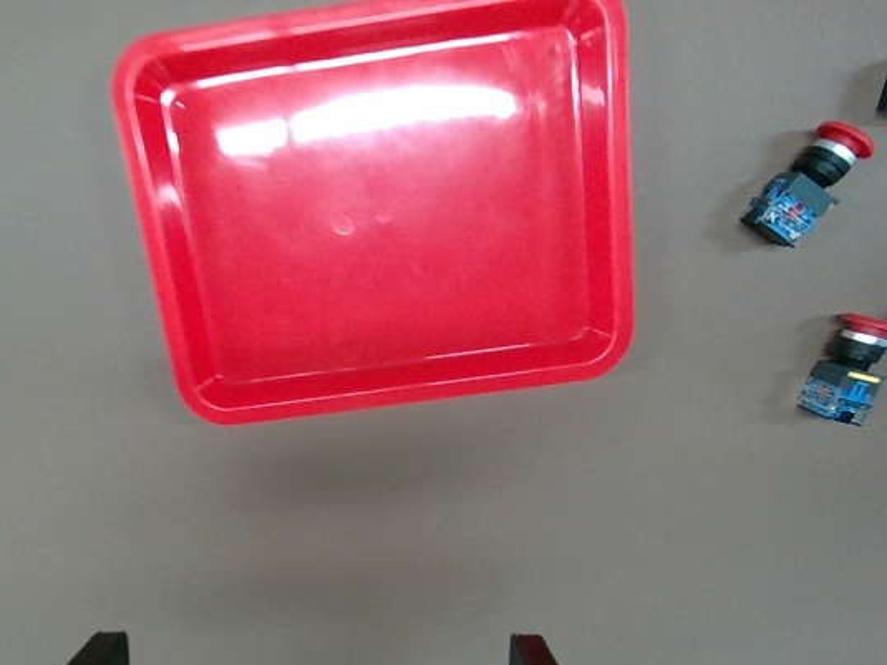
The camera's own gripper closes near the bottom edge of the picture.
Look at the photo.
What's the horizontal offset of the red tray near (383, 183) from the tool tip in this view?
Around 0.025 m right.

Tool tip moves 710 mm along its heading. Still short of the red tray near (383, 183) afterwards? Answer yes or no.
No

